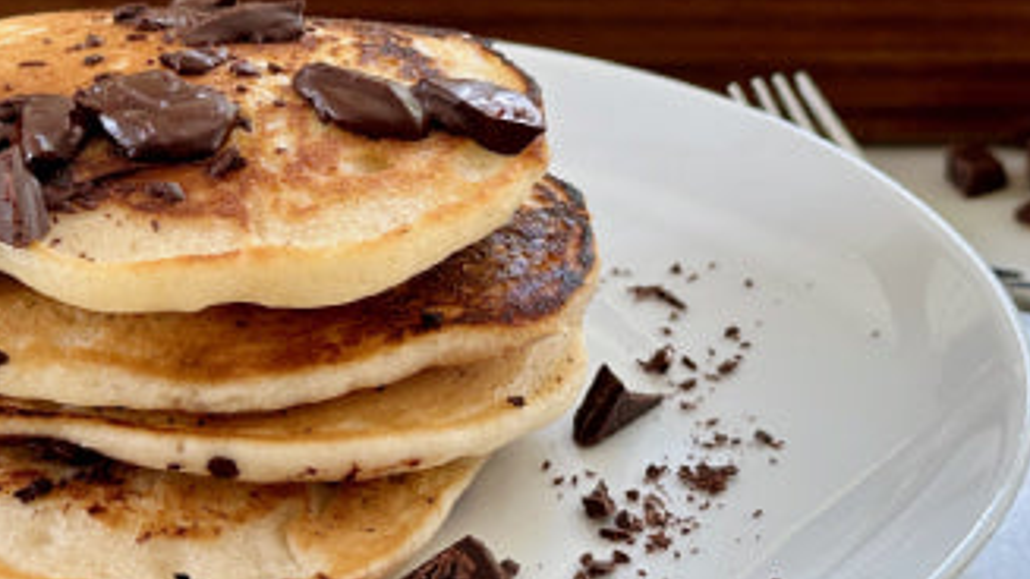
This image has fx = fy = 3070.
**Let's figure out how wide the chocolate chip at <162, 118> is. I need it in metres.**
0.020 metres or so.

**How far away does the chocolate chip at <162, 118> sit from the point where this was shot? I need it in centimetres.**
That's 40.7 centimetres.

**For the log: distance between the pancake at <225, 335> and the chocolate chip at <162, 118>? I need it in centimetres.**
roughly 3.0 centimetres

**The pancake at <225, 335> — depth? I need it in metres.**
Roughly 0.407 metres from the viewpoint.

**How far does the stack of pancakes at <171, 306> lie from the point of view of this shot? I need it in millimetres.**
Approximately 389 millimetres.

